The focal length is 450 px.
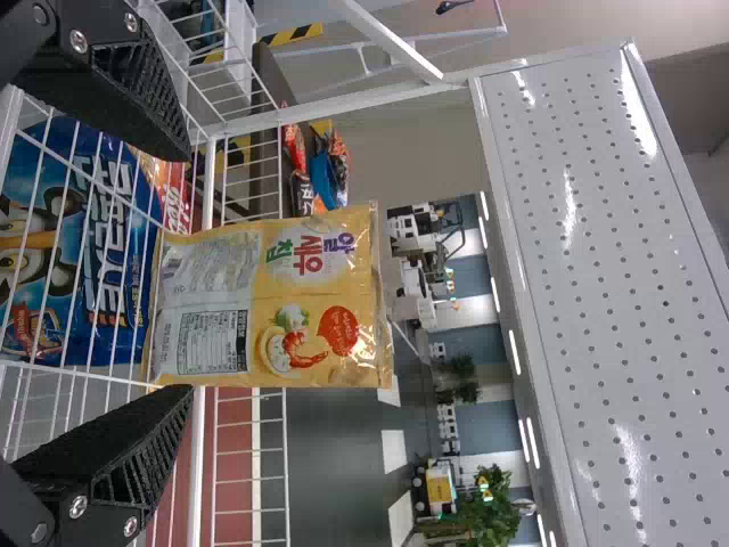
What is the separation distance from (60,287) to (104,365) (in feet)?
0.278

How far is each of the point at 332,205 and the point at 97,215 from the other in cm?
127.2

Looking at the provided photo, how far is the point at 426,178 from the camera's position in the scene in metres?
2.338

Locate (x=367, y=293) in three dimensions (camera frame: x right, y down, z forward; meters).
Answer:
(-0.002, 0.021, 0.412)

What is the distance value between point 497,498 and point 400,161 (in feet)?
18.579

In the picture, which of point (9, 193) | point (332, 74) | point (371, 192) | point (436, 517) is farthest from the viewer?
point (436, 517)

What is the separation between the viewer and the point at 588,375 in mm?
404

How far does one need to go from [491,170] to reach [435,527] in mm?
6664

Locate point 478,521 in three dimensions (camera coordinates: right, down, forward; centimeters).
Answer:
(147.4, 338.6, 600.5)

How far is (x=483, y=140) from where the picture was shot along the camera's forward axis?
1.641 feet

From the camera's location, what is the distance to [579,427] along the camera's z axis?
1.281ft

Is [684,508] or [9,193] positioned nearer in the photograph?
[684,508]

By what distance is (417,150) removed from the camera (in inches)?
83.65

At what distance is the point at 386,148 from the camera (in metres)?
2.114

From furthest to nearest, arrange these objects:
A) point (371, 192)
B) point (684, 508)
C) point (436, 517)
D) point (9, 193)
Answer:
point (436, 517) → point (371, 192) → point (9, 193) → point (684, 508)

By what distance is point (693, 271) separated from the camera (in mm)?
415

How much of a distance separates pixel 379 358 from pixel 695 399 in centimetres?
27.2

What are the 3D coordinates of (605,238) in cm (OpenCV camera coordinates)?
(23.2, -3.2, 43.9)

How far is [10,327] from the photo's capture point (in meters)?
0.416

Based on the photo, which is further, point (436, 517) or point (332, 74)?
point (436, 517)

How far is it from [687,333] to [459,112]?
1681 millimetres

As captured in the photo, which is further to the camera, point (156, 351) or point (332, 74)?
point (332, 74)

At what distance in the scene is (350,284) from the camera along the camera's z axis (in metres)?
0.412
